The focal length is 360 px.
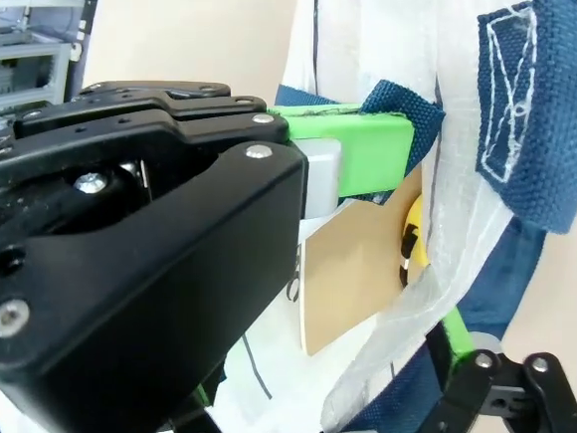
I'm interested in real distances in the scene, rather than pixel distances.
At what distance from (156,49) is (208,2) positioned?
0.373 feet

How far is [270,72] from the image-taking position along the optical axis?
1.238ft

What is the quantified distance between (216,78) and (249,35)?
0.225 feet

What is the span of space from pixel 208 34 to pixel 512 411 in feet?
1.537

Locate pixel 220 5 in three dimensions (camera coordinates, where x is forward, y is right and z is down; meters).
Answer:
(0.394, -0.084, -0.262)

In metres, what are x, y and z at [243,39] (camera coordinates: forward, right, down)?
(0.387, -0.052, -0.206)

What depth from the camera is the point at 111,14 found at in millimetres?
512

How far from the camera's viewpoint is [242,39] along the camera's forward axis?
38.8 cm

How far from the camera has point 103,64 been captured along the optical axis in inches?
21.47

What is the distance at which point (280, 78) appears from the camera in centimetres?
37.3

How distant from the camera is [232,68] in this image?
40.3cm

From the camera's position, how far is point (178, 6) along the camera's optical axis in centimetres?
42.9

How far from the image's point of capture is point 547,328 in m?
0.266

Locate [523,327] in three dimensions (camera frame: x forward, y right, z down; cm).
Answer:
(28.0, 22.1, 10.3)

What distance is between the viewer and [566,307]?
0.254 m

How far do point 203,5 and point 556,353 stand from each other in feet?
1.846
